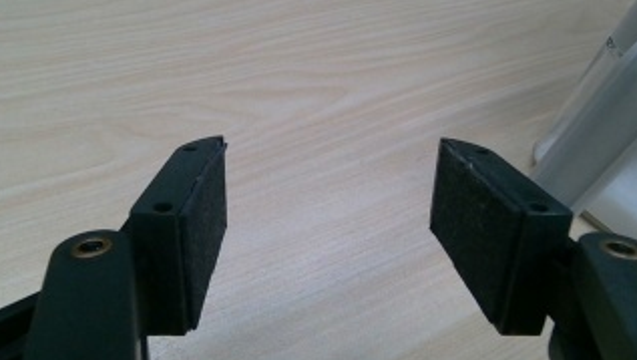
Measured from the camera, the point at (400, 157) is 8.5 inches away.
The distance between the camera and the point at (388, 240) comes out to 7.2 inches.
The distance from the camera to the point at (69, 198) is 6.8 inches.
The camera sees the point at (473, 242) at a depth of 3.7 inches.
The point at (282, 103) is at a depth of 9.0 inches.
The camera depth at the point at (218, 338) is 5.7 inches.
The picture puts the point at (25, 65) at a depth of 8.8 inches.
